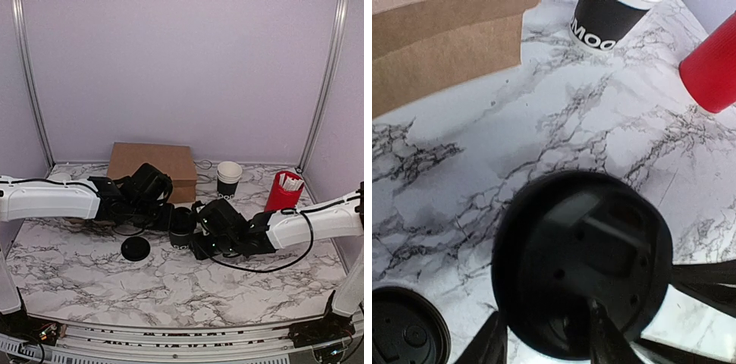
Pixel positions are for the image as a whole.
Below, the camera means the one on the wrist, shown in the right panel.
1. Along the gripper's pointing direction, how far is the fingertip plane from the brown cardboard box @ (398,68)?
0.137 metres
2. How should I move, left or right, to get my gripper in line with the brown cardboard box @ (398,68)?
Left
